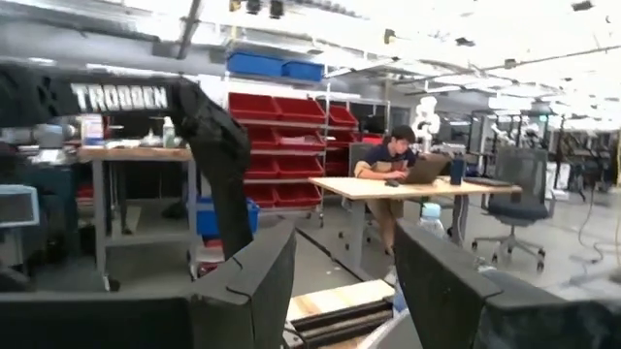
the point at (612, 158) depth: 15.8 feet
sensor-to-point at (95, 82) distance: 1.0 feet
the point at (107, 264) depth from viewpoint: 6.6 feet
